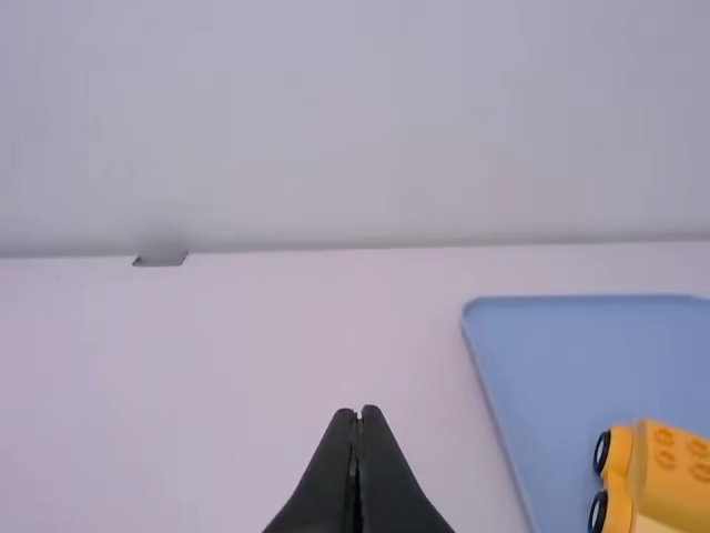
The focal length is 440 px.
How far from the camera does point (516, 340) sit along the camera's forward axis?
0.413 m

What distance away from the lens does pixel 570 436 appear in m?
0.319

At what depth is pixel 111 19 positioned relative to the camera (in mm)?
462

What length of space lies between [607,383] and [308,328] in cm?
27.3

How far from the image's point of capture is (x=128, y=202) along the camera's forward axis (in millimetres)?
568

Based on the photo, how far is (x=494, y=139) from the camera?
537 millimetres

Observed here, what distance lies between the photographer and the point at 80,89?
49.6cm

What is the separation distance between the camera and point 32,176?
0.547 m

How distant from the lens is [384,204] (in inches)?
22.77

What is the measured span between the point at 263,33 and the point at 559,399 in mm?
467

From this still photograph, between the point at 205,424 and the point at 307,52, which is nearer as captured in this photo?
the point at 205,424

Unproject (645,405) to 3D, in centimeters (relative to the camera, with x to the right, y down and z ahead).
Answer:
(23.1, 10.7, 34.4)

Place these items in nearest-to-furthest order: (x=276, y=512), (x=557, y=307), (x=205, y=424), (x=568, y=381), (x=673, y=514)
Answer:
(x=673, y=514)
(x=276, y=512)
(x=205, y=424)
(x=568, y=381)
(x=557, y=307)

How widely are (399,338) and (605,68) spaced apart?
0.394 metres

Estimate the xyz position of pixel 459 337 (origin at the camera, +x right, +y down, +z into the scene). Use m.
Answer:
(0.101, 0.064, 0.425)

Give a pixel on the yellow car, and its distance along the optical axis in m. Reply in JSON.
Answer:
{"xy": [672, 471], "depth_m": 0.229}

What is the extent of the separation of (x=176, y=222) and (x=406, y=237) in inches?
12.28

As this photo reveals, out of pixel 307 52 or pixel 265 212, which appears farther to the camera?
pixel 265 212
